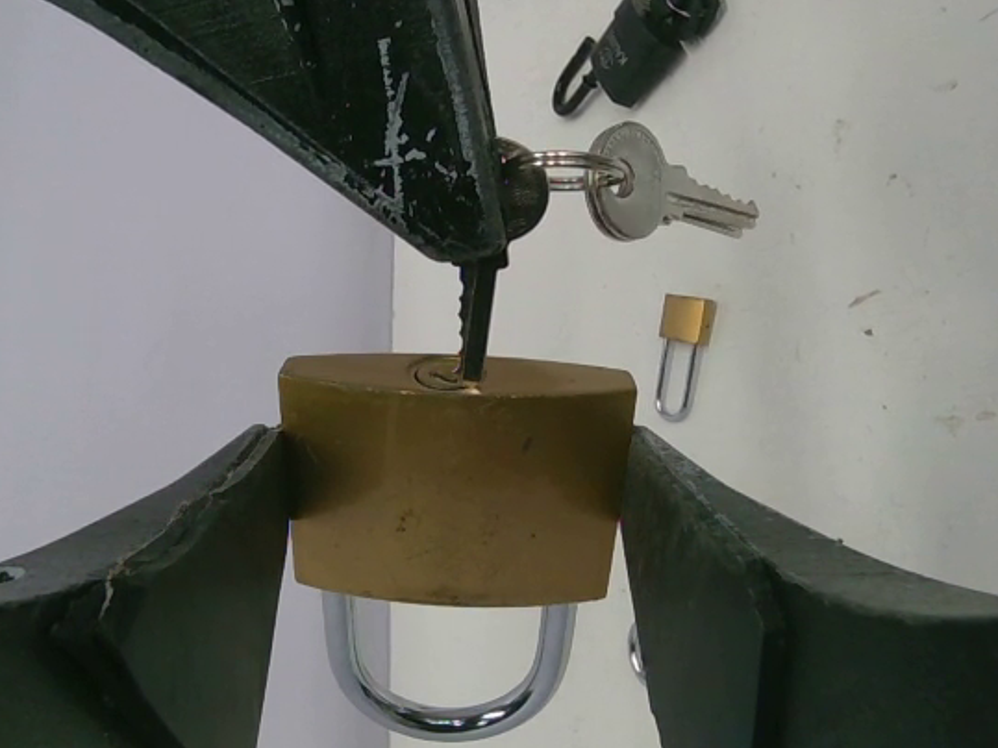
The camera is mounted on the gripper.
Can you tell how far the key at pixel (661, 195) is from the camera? Approx. 125 millimetres.
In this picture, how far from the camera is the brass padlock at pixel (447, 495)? Approx. 134 millimetres.
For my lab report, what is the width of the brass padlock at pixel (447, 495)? Approx. 62 millimetres.
